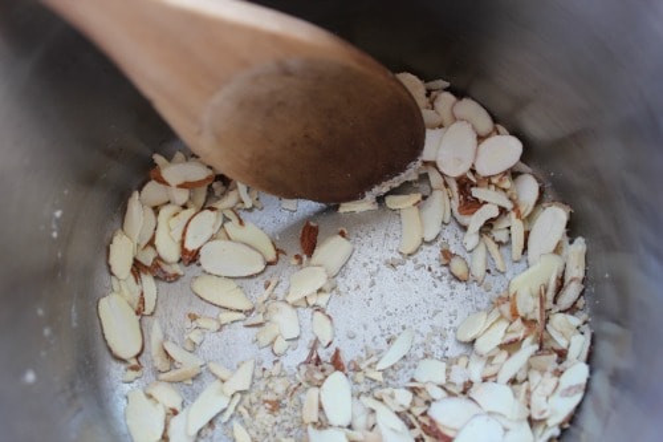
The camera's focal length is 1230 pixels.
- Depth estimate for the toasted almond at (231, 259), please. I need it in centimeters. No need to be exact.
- Roughly 38 centimeters
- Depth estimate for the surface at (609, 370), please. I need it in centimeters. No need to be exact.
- Roughly 35 centimeters
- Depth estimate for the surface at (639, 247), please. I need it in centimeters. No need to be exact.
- Roughly 35 centimeters
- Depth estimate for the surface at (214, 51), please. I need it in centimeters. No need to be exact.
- Roughly 31 centimeters
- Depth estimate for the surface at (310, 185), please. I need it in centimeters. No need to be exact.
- Roughly 37 centimeters
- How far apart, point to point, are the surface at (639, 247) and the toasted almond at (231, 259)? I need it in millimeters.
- Roughly 123 millimeters
